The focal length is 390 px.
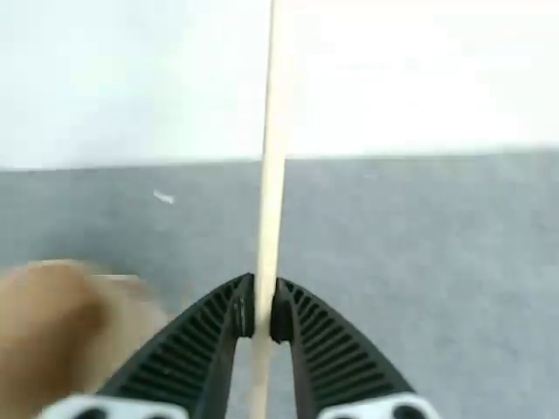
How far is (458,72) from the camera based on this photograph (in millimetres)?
365

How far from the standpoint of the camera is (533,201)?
0.387 metres

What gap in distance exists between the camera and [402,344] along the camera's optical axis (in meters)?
0.329

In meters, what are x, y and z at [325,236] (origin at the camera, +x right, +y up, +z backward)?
(0.036, -0.026, -0.380)

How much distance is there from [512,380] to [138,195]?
0.382m

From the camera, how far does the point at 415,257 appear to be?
1.201 ft

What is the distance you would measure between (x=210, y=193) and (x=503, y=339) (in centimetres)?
30.0

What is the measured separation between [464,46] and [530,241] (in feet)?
0.615

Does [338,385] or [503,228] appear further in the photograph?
[503,228]

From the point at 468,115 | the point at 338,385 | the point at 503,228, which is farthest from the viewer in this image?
the point at 468,115

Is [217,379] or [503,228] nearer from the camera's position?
[217,379]

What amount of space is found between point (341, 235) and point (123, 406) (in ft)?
1.044

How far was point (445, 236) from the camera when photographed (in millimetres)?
374

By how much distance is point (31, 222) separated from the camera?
41.3 centimetres

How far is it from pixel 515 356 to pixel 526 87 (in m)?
0.249

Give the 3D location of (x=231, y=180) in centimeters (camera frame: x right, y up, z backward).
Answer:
(-6.0, 3.2, -41.8)

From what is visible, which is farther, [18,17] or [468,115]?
[468,115]

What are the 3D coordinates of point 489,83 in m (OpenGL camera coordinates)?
(0.192, 0.121, -0.377)

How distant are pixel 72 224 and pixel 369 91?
328 mm

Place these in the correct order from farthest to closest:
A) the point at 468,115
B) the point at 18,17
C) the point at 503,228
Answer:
the point at 468,115 > the point at 503,228 > the point at 18,17

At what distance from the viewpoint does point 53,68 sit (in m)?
0.351

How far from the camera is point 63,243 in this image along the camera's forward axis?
0.398 meters

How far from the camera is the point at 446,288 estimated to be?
35.1 centimetres
